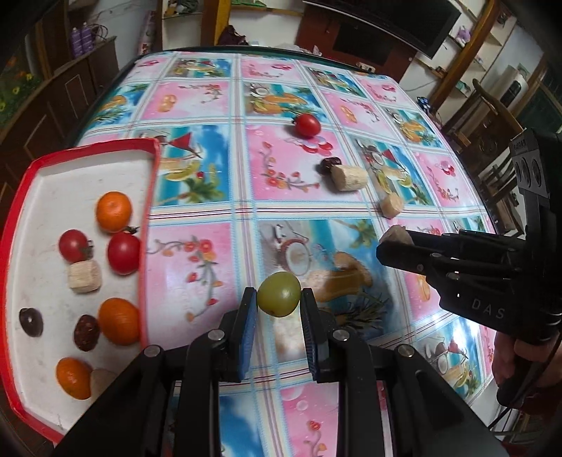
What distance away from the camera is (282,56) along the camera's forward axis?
41.3 cm

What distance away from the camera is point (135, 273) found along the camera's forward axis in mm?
148

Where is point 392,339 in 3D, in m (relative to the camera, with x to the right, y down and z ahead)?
(0.109, 0.097, 0.172)

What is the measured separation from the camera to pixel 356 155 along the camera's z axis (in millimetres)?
268

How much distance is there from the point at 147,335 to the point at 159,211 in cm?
11.1

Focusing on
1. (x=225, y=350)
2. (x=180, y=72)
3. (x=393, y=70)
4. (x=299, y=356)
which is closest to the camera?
(x=225, y=350)

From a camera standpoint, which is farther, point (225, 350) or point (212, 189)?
point (212, 189)

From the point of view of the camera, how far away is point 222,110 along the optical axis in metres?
0.258

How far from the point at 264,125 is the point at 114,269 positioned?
23.8 centimetres

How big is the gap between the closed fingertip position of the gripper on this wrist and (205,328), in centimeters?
6.7

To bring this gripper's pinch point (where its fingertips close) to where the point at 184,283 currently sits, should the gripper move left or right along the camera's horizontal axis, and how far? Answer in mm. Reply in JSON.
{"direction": "left", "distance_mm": 75}

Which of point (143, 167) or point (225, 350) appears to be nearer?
point (225, 350)

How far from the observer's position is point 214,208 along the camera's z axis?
0.192m

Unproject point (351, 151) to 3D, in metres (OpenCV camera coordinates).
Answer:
(0.101, -0.119, 0.270)

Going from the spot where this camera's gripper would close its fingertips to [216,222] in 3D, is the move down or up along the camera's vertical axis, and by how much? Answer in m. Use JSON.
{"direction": "up", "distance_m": 0.049}

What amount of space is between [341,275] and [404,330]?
3.66 inches

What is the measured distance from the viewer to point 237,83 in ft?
0.994

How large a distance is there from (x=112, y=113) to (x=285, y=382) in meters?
0.399

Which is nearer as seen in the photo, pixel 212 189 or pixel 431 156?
pixel 212 189

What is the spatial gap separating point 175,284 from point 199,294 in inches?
0.86

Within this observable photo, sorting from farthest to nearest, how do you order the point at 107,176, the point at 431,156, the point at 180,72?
the point at 431,156, the point at 180,72, the point at 107,176

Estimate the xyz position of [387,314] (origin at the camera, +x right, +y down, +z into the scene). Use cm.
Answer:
(10.5, 7.4, 18.2)

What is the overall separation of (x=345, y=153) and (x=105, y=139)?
327 mm

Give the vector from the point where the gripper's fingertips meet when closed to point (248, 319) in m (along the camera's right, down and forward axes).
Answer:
(-0.014, 0.003, -0.036)

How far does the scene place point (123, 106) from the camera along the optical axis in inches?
8.78

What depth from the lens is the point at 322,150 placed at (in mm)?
257

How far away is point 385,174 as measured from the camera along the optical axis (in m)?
0.267
